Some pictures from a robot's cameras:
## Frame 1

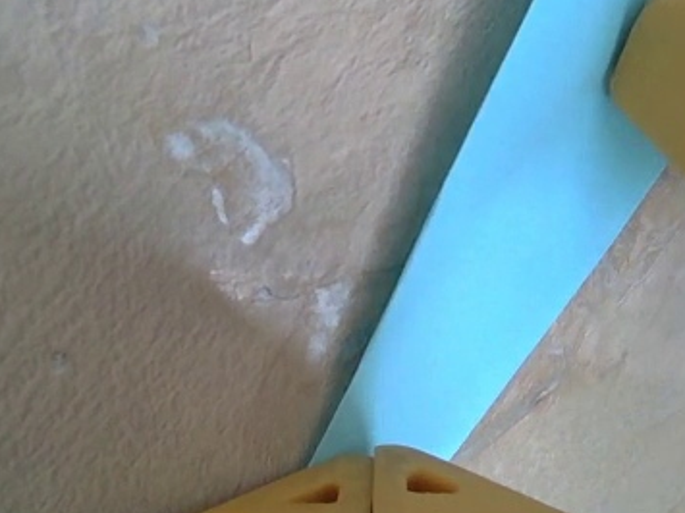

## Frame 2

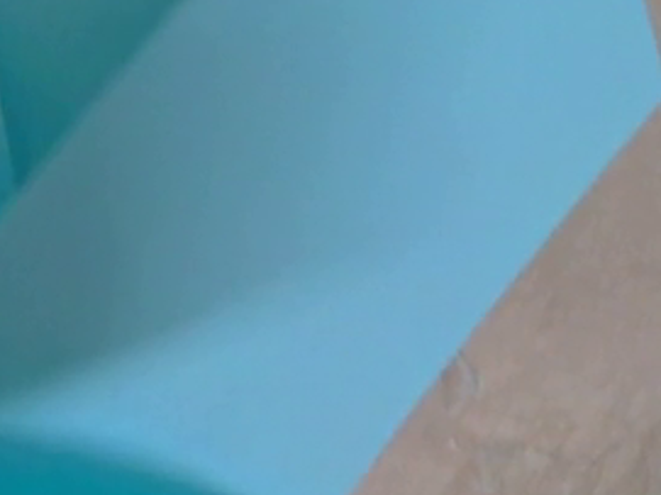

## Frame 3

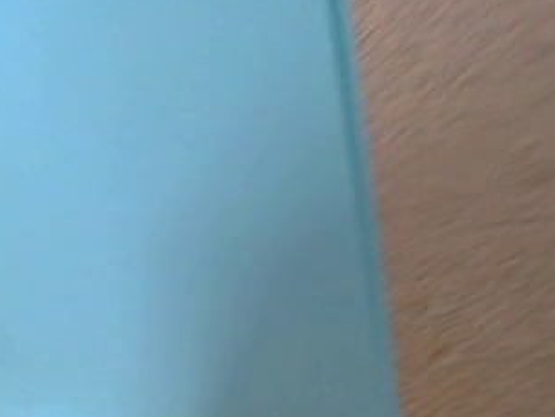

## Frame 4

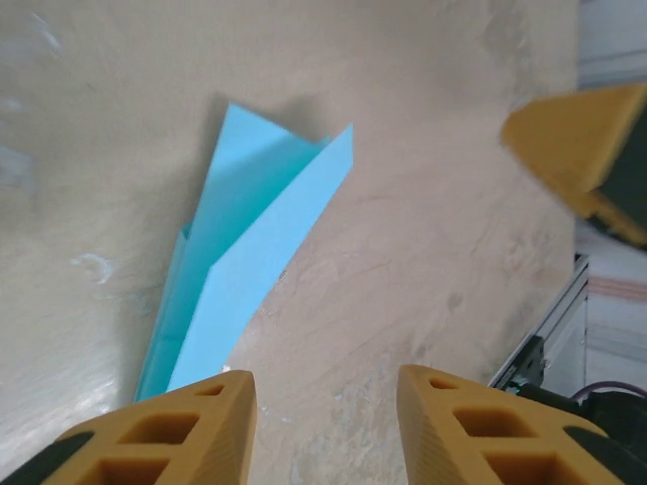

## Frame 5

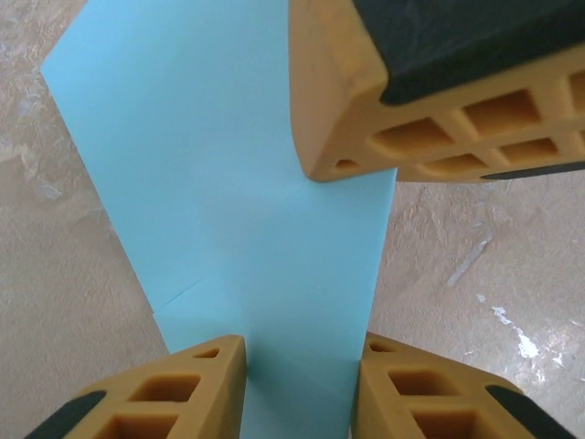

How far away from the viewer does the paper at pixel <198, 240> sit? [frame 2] Depth: 13.7 centimeters.
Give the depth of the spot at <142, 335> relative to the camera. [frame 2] 13.3 centimeters, roughly.
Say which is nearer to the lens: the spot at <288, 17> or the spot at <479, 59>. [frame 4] The spot at <288, 17> is closer.
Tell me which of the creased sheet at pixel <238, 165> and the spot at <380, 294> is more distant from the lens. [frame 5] The spot at <380, 294> is further away.
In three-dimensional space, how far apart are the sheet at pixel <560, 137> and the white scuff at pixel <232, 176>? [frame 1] That's roughly 4.9 centimeters.
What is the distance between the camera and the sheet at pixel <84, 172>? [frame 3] 8.6 centimeters from the camera.
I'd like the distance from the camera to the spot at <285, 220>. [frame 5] That's 8.9 centimeters.
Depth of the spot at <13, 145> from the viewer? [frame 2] I'd say 11.9 centimeters.
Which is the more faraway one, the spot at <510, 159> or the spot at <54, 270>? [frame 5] The spot at <54, 270> is further.
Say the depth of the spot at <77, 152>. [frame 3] I'd estimate 8.6 centimeters.
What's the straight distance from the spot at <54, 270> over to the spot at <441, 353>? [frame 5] Roughly 13.6 centimeters.
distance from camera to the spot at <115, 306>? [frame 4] Estimated at 15.0 centimeters.
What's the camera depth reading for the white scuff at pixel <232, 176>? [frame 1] The white scuff at pixel <232, 176> sits about 7.1 centimeters away.
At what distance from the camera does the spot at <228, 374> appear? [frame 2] Maybe 14.5 centimeters.
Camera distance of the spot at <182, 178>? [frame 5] About 11.1 centimeters.
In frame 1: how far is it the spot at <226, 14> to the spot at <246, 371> 3.6 centimeters
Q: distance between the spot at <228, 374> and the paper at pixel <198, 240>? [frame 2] approx 2.2 centimeters
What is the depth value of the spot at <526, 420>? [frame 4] About 6.5 centimeters from the camera.
